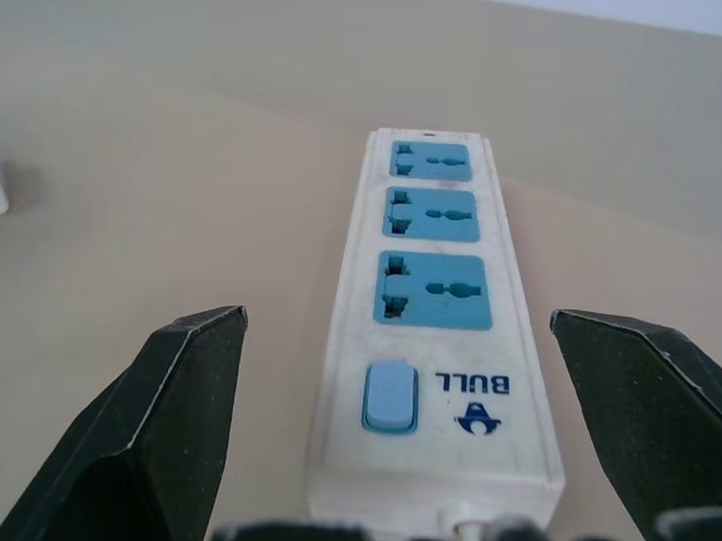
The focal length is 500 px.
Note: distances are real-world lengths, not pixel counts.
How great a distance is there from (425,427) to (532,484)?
0.083 feet

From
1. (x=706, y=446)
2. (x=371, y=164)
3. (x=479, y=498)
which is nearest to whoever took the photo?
(x=706, y=446)

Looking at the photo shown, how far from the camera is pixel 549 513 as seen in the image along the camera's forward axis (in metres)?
0.11

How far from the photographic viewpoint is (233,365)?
99mm

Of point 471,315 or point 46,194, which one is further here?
point 46,194

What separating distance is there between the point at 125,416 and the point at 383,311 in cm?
8.9

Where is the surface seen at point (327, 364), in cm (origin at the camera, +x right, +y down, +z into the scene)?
(-0.8, 2.4, 12.8)

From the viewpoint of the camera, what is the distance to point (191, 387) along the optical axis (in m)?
0.07

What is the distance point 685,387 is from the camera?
66 mm

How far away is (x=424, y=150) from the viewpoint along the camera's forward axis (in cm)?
22.4

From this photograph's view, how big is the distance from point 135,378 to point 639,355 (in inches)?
2.86

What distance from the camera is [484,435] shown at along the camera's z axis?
11.3 cm

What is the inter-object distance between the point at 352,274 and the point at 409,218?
0.121 ft

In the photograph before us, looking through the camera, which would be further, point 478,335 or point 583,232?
point 583,232

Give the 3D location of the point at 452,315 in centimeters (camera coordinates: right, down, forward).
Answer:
(2.6, 1.3, 14.3)

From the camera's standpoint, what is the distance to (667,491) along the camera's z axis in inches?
2.75

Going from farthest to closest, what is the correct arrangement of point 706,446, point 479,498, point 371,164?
point 371,164, point 479,498, point 706,446

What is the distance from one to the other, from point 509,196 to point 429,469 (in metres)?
0.17

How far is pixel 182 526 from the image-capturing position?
6.7 cm

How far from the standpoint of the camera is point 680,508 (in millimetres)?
67

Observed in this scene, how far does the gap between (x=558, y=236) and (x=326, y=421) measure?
0.15 m

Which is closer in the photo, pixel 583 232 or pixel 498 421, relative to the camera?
pixel 498 421

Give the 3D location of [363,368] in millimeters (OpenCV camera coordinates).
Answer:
(1, 25, 126)
